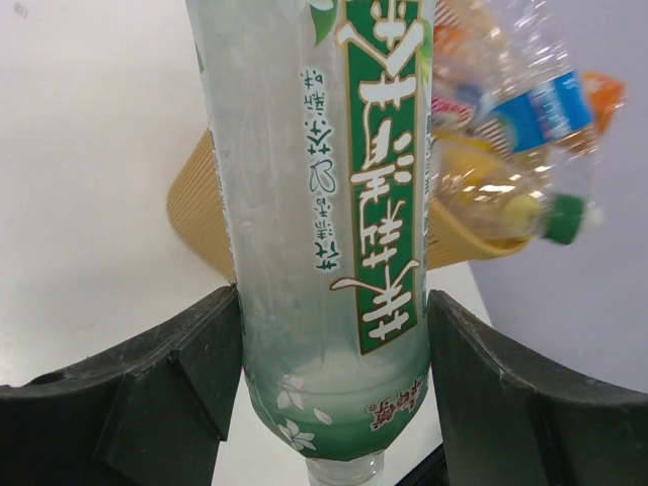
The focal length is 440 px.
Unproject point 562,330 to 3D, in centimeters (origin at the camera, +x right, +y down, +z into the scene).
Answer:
(42.1, 15.4, 74.4)

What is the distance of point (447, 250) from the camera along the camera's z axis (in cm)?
29.1

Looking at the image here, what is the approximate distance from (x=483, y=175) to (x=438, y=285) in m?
0.437

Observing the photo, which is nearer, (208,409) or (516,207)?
(208,409)

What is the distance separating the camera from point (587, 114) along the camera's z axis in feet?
0.988

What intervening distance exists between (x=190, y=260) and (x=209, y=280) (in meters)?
0.029

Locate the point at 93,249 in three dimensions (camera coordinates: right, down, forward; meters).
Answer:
(-0.216, 0.006, 0.425)

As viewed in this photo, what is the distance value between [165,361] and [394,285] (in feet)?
0.185

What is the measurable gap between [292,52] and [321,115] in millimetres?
14

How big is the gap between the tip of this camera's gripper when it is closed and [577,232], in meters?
0.206

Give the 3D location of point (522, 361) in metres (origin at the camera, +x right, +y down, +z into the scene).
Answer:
(0.038, 0.023, 0.081)

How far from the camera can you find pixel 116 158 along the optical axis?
46.3 centimetres

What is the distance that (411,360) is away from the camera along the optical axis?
123 millimetres

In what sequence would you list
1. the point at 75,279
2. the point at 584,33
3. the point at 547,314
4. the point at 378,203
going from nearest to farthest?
the point at 378,203 → the point at 75,279 → the point at 584,33 → the point at 547,314

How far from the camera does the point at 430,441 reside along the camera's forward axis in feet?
1.958

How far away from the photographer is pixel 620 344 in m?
0.686

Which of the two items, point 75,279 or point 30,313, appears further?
point 75,279

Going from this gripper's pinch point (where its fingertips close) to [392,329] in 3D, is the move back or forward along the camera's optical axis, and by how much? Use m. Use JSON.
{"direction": "back", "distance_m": 0.034}

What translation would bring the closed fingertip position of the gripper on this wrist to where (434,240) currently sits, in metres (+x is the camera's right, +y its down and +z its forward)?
(0.069, -0.020, 0.138)

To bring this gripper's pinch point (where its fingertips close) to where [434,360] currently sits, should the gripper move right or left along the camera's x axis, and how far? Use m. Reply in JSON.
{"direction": "right", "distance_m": 0.029}

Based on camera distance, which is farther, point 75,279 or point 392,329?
point 75,279

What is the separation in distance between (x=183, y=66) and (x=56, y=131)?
0.570 feet

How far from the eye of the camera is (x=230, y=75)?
0.096m

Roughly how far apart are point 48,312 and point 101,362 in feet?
1.190

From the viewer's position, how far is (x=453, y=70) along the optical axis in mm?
326

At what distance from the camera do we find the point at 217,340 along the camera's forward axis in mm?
115

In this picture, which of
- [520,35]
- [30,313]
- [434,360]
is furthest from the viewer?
[30,313]
